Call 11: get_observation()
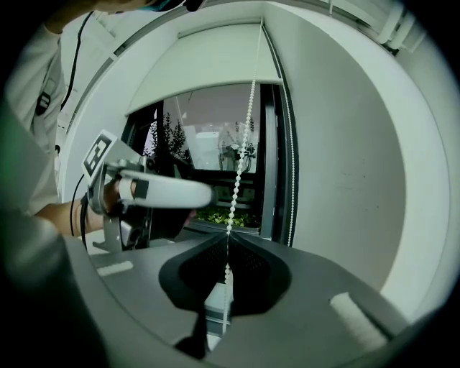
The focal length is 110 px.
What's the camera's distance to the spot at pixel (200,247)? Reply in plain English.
From where the picture was taken, the spot at pixel (200,247) is about 72 mm away.
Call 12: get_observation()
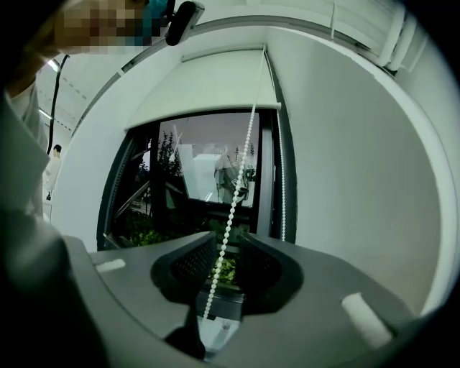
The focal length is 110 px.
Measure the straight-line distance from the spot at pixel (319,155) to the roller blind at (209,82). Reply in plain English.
The distance from the spot at pixel (319,155) to the roller blind at (209,82) is 509 mm.
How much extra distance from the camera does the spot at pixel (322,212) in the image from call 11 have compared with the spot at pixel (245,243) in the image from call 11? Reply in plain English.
The depth of the spot at pixel (322,212) in the image from call 11 exceeds that of the spot at pixel (245,243) in the image from call 11 by 57 mm.
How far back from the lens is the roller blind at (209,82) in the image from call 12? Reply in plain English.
The camera sees the roller blind at (209,82) in the image from call 12 at a depth of 368 mm.
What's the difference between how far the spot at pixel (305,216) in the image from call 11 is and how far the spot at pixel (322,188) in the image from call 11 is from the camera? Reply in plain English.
With the spot at pixel (322,188) in the image from call 11 set to zero depth, the spot at pixel (305,216) in the image from call 11 sits at 47 mm.
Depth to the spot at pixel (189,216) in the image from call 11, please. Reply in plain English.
The camera sees the spot at pixel (189,216) in the image from call 11 at a depth of 131 mm.
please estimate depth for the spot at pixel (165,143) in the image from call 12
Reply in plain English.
From where the picture was taken, the spot at pixel (165,143) in the image from call 12 is about 579 mm away.
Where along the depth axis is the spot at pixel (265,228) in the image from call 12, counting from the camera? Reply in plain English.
The camera sees the spot at pixel (265,228) in the image from call 12 at a depth of 243 mm.
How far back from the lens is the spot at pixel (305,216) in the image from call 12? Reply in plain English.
Seen from the camera, the spot at pixel (305,216) in the image from call 12 lies at a depth of 173 mm.
